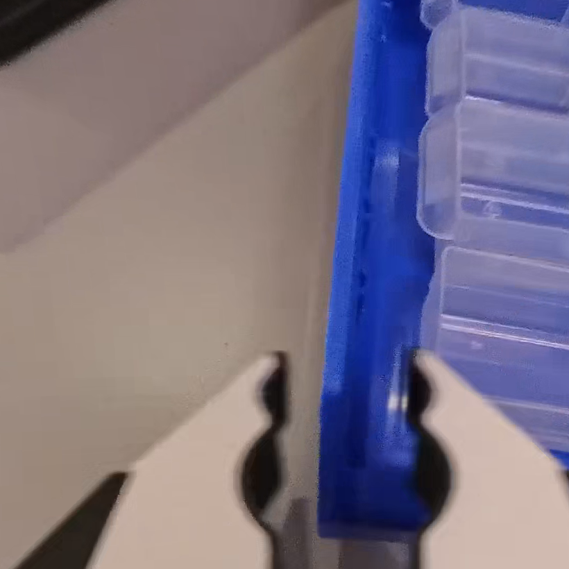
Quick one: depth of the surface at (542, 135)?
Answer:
23.3cm
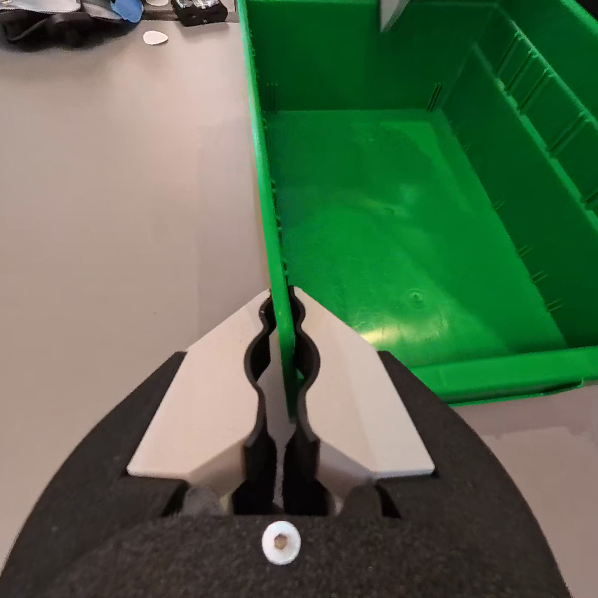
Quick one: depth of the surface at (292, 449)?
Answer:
16.4cm
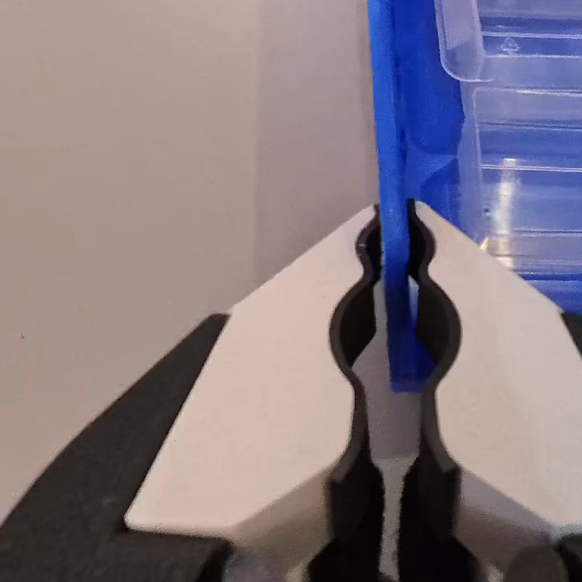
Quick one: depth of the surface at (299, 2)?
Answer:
24.7cm
